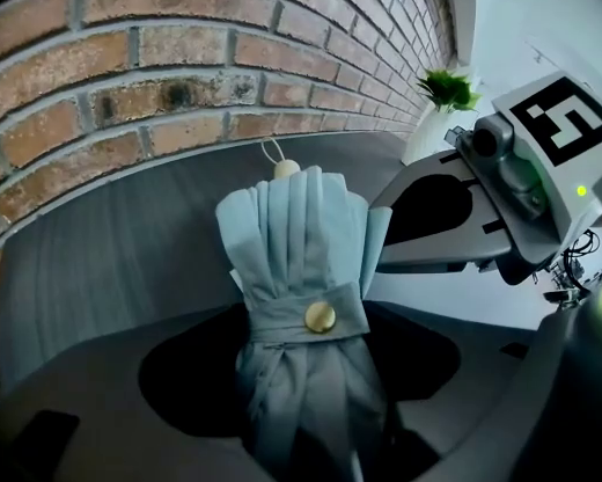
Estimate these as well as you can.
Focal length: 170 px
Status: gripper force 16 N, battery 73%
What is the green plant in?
A white vase
Which sits further from the lens, point (426,80) or point (192,223)?
Point (426,80).
Taking point (418,239) as the reference, how far behind it is point (173,264) in depth?
0.039 m.
Distance between point (426,80) and the gold button at (320,318) please
0.531 m.
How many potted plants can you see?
There is one potted plant.
Could you estimate how far the gold button at (320,318) is from the camera?
0.085 m.
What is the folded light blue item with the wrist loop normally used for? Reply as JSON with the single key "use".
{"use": "keeping rain or sun off a person"}
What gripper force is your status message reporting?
16 N
